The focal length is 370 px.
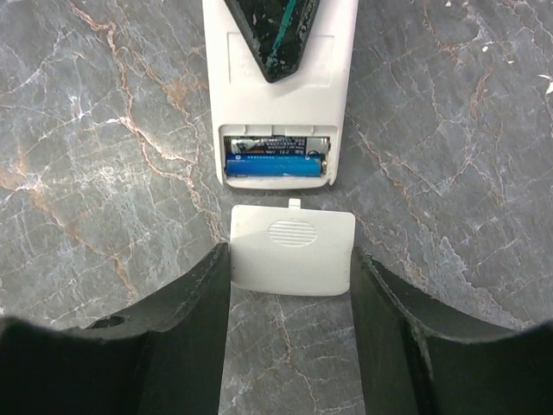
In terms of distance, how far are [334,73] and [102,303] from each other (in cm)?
14.2

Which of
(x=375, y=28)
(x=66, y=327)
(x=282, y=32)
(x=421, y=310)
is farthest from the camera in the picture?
(x=375, y=28)

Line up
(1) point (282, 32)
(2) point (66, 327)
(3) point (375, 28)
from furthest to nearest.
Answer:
(3) point (375, 28)
(2) point (66, 327)
(1) point (282, 32)

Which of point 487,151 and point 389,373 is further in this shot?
point 487,151

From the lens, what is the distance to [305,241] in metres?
0.146

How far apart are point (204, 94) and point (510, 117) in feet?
0.525

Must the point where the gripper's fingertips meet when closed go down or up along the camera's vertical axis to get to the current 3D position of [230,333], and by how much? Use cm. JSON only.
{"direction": "down", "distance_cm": 4.1}

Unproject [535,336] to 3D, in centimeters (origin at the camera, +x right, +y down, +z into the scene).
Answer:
(2.7, 1.3, 3.7)

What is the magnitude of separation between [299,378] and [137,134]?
0.138 metres

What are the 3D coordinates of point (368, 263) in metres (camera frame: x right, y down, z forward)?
(0.029, 0.018, 0.116)

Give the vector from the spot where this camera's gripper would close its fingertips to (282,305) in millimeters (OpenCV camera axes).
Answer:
(-4, 29, 27)

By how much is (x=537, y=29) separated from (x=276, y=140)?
0.165m

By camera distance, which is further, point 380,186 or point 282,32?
point 380,186

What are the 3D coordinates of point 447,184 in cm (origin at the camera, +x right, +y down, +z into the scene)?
(8.7, -1.2, 18.6)

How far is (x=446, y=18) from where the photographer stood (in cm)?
19.5

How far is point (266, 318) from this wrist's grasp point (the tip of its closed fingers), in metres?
0.045

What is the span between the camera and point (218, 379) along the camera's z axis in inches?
4.43

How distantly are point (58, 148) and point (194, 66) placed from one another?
0.075 m

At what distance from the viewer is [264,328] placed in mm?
175

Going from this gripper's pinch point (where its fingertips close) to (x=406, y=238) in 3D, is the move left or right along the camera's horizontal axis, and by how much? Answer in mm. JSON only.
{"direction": "right", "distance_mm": 58}

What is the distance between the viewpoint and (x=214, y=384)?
109 mm

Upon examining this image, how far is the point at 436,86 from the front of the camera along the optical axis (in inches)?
7.53

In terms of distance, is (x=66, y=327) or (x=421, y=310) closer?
(x=421, y=310)

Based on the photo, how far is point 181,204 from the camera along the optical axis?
179 millimetres

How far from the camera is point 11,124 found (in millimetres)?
180

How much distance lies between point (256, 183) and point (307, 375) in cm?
9.3

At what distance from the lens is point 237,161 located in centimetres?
16.2
